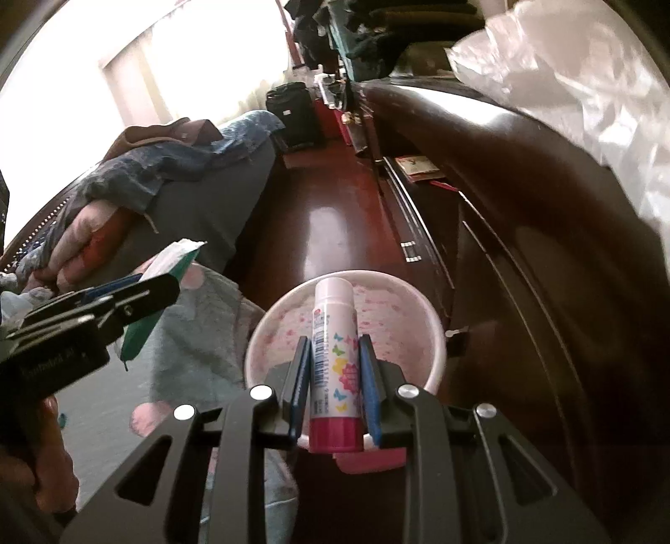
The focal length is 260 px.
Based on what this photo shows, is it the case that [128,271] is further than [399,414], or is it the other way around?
[128,271]

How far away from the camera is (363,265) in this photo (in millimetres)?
1043

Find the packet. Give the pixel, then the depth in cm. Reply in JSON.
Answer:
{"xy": [167, 263], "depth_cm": 13.3}

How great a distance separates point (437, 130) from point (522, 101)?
154 millimetres

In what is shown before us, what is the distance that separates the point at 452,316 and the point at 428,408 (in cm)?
34.6

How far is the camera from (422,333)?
29.5 cm

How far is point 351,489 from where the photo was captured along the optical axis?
454 mm

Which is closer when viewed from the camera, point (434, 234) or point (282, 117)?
point (434, 234)

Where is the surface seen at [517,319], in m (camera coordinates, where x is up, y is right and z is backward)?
(-0.031, 0.134, -0.155)

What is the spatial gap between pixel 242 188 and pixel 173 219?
582 mm

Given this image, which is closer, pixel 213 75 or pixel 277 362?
pixel 277 362

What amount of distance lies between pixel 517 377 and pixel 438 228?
351 mm

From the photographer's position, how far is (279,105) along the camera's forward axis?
2.121 meters

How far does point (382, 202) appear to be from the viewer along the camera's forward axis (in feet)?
4.364

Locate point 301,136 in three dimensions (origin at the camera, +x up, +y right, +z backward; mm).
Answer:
(1461, -370, -2352)

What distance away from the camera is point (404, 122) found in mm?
341

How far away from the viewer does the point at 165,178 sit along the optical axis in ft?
2.095

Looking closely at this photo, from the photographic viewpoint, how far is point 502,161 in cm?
12.4
